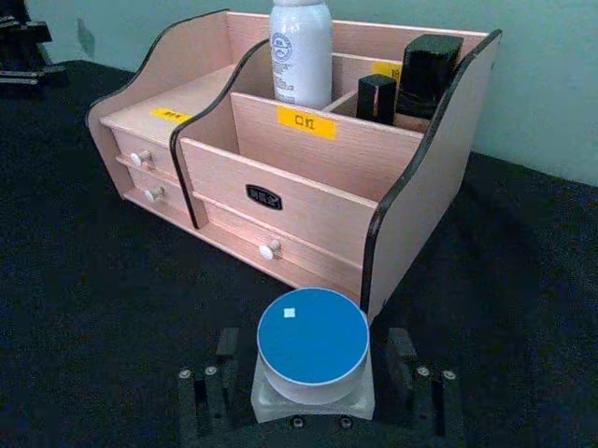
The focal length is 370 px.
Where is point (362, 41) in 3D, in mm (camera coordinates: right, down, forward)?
(57, -159, 318)

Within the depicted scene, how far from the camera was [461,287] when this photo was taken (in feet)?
0.851

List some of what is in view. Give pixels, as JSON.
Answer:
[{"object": "watermelon frost", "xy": [313, 350]}]

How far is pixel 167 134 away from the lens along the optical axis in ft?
0.954

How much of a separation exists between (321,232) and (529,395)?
5.77 inches

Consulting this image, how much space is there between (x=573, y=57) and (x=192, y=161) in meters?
0.329

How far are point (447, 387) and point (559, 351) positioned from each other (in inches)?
5.56

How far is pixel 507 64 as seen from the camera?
34.1 cm

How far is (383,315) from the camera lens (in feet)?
0.818

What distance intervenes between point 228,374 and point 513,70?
36.6 centimetres

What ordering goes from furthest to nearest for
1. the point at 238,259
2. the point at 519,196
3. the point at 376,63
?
the point at 519,196, the point at 238,259, the point at 376,63

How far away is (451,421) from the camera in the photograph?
4.54 inches

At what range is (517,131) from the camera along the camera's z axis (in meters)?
0.368

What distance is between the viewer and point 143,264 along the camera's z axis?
29.8 centimetres

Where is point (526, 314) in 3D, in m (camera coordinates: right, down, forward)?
(0.151, 0.059, 0.239)

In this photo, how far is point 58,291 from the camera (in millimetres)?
280

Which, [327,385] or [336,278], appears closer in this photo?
[327,385]

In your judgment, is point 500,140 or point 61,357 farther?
point 500,140
